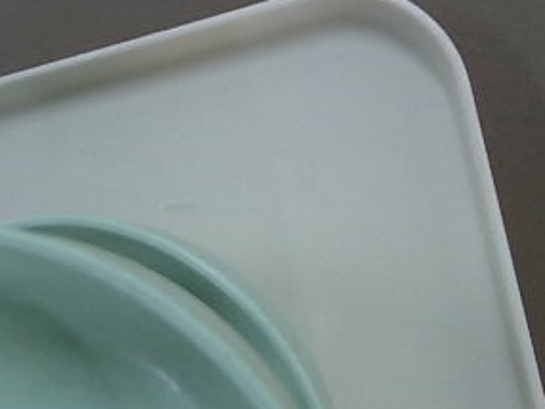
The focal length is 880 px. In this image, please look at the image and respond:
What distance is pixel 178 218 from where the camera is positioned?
0.262 metres

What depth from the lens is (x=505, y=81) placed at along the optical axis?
0.231 metres

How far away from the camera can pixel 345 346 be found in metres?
0.250

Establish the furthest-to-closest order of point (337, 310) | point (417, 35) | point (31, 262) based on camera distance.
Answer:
point (337, 310)
point (417, 35)
point (31, 262)

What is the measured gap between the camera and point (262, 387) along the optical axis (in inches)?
8.54

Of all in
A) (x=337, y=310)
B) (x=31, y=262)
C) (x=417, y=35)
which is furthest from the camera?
(x=337, y=310)

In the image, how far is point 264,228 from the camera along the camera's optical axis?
0.833 ft

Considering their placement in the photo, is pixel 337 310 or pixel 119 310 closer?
pixel 119 310

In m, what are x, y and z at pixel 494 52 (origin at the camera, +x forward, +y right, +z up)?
(0.231, 0.059, 0.040)

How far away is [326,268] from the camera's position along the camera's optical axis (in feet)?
0.820

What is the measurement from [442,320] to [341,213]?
0.040m

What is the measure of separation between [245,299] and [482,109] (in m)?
0.082

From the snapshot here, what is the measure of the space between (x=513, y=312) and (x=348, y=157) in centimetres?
5.9

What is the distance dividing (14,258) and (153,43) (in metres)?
0.077

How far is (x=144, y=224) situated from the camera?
26.5cm

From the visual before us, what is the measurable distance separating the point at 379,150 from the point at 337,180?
0.048ft

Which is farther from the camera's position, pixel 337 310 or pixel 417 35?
pixel 337 310

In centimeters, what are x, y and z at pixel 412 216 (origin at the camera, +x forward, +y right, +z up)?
(24.1, 3.8, -0.3)

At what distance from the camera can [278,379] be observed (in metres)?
0.243

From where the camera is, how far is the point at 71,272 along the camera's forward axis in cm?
21.1

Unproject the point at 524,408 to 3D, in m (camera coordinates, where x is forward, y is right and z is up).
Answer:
(0.237, 0.066, -0.053)

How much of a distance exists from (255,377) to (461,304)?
6.1cm
